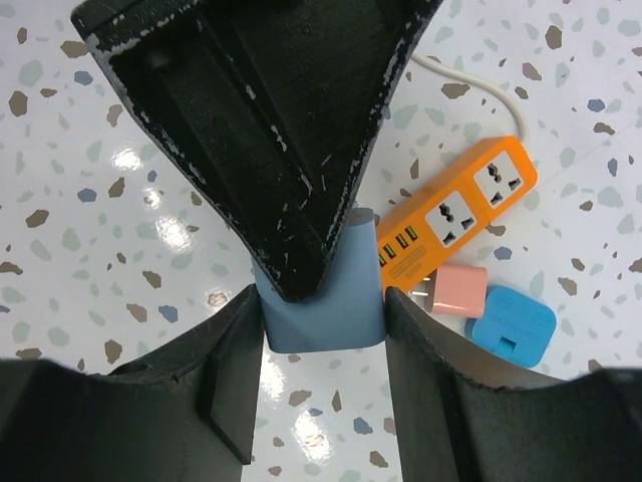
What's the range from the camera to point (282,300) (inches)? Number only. 5.0
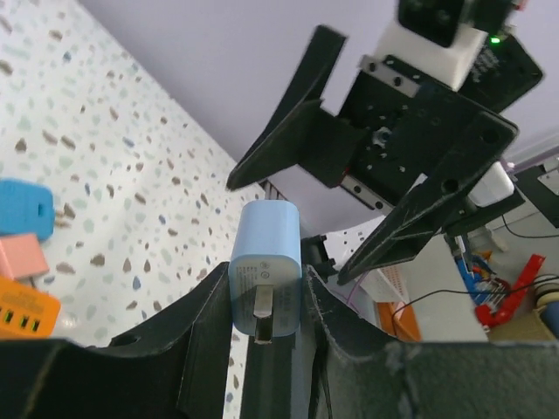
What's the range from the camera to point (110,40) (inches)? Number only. 24.7
